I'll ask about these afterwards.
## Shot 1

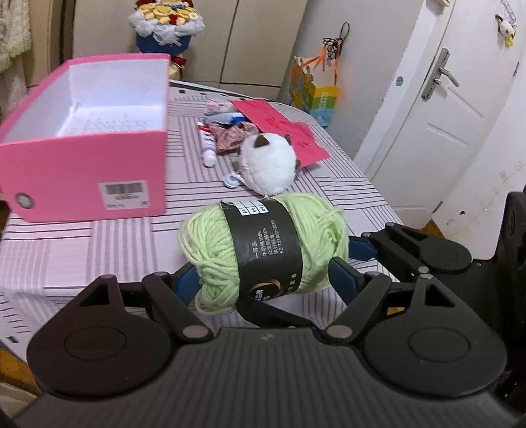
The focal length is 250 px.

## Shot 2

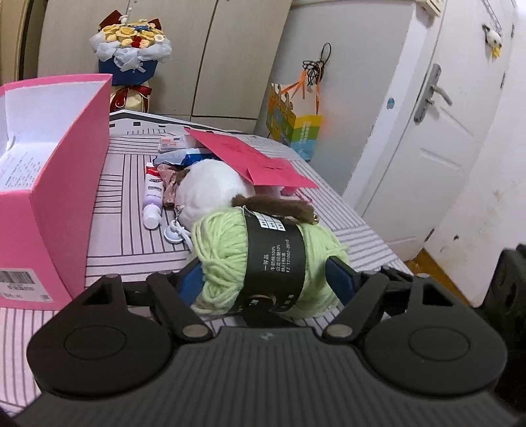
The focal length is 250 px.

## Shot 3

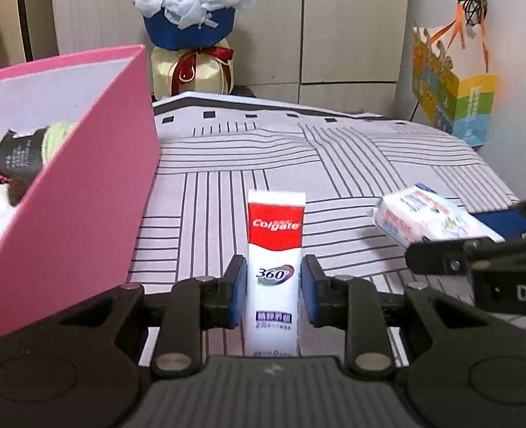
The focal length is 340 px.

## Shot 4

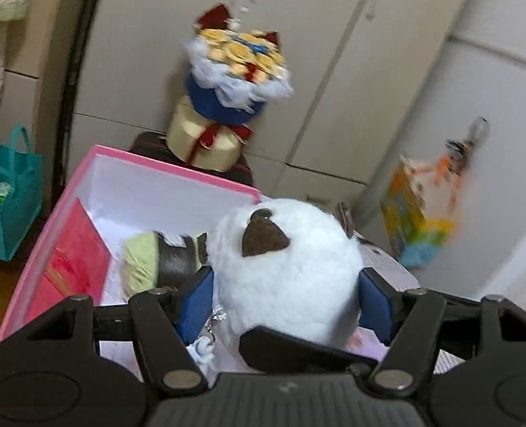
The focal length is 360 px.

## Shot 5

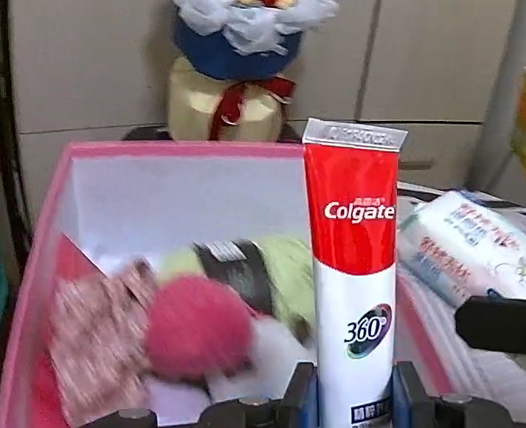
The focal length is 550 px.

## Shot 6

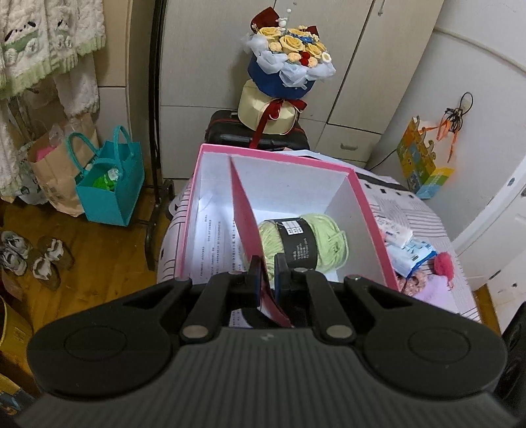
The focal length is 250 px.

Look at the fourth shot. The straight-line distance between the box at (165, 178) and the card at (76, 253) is 0.14 m.
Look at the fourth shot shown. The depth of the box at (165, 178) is 0.41 m.
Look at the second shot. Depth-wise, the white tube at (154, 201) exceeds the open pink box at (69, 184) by 0.11 m.
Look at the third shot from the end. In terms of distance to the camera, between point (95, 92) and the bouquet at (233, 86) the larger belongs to point (95, 92).
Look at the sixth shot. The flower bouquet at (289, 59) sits 0.55 m from the camera.
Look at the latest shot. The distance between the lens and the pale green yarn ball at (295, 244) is 0.27 m.
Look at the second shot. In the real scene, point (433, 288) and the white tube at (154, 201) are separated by 0.25 m, point to point.
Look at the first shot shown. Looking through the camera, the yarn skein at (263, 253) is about 0.14 m away.
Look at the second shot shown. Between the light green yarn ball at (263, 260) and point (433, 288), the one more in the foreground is point (433, 288).
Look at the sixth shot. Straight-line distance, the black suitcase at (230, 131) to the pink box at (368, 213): 0.60 m.
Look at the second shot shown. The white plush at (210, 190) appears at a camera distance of 0.20 m.
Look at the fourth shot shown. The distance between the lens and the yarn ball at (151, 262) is 0.34 m.
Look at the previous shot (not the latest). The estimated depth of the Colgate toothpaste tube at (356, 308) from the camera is 0.14 m.
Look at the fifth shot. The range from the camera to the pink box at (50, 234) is 0.33 m.
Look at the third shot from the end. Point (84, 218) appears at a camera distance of 0.35 m.
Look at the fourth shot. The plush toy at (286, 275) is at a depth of 0.13 m.
